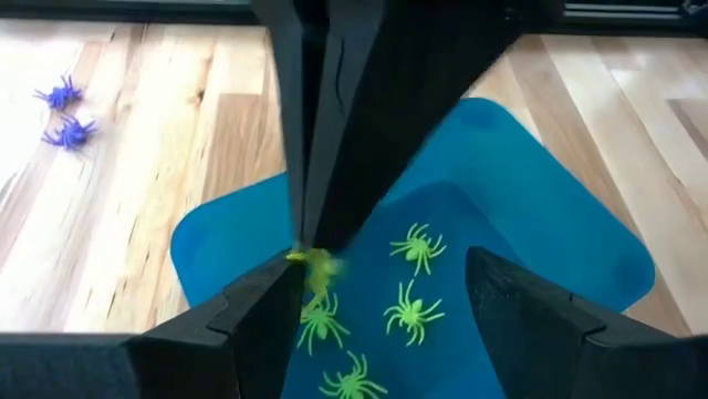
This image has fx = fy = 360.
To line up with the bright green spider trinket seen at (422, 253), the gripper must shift right.
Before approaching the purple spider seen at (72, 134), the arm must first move 8.4 inches left and 0.6 inches up.
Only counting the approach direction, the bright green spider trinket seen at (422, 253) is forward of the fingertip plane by 4.0 inches.
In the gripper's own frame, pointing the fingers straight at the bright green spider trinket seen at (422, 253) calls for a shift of 1.2 inches right and 2.0 inches down.
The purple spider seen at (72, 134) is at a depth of 9.9 inches.
